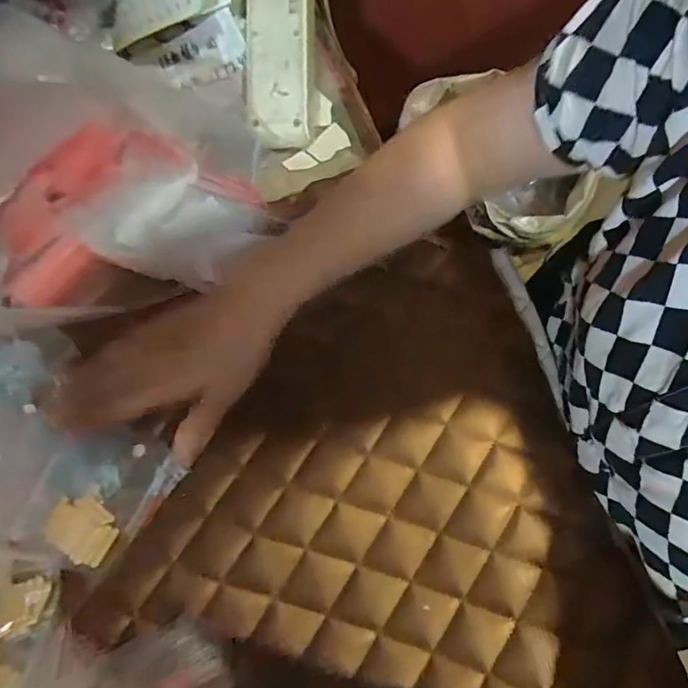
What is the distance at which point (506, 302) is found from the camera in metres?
0.428

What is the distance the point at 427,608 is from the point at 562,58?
1.261 feet

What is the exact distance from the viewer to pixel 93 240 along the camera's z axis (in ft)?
1.603

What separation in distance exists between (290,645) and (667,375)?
0.324m

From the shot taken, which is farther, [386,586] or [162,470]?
[162,470]

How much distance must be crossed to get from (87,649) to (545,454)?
0.366 m

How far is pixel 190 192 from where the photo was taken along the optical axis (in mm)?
502

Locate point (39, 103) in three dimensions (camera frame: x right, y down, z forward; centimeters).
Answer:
(-23.3, -19.2, 43.6)

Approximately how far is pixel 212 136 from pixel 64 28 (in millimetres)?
192

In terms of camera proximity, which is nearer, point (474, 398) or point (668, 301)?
point (668, 301)

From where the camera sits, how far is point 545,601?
34.2 cm

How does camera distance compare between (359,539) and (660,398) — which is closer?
(660,398)

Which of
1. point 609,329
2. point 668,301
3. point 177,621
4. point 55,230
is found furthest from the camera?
point 55,230

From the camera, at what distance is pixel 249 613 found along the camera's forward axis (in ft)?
1.259

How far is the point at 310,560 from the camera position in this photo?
0.389 meters

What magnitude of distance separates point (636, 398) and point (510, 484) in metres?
0.130

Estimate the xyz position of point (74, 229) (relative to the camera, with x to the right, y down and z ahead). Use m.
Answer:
(-0.230, -0.103, 0.486)

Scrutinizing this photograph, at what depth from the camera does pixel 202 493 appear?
16.48 inches

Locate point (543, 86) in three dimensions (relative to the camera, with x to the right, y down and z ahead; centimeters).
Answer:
(12.3, -15.7, 27.4)

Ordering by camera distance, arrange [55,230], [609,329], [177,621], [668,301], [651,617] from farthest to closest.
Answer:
[55,230] > [177,621] > [651,617] > [609,329] > [668,301]

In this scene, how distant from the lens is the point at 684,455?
0.808 feet

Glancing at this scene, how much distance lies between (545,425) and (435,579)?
14.8 cm

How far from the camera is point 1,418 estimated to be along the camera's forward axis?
478 mm
